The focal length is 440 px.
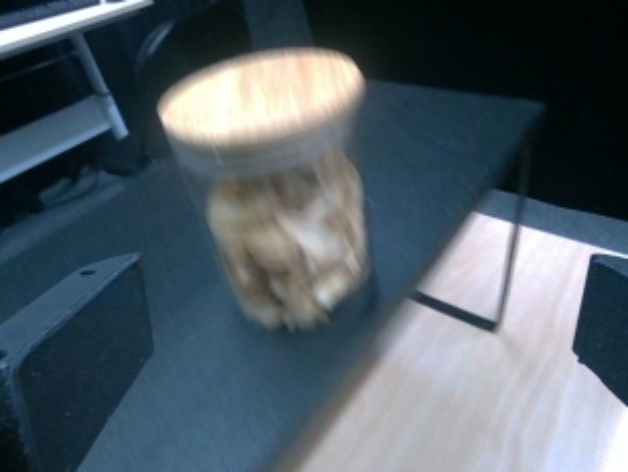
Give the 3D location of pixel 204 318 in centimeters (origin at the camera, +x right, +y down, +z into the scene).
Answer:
(-6.1, 4.6, 24.9)

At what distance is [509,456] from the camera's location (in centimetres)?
31.9

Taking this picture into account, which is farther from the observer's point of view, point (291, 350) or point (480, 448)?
point (480, 448)

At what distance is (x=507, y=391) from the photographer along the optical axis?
35.9cm

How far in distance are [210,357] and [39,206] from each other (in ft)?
7.710

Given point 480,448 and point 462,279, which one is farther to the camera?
point 462,279

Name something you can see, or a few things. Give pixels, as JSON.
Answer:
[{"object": "jar", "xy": [285, 196]}]

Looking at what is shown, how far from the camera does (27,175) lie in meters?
2.178

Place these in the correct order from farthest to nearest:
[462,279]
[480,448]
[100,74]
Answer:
[100,74]
[462,279]
[480,448]

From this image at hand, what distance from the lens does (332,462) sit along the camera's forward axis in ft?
1.096

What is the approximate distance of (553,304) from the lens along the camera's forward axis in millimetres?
423

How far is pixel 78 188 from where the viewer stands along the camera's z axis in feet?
7.499

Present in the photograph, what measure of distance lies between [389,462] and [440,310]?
0.541 feet

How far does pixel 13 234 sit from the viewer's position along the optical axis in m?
2.030

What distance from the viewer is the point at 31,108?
6.768 ft

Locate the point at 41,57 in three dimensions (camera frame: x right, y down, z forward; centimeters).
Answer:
(-124.1, -81.2, 202.5)

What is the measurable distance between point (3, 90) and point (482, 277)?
88.78 inches

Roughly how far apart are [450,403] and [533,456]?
68 millimetres
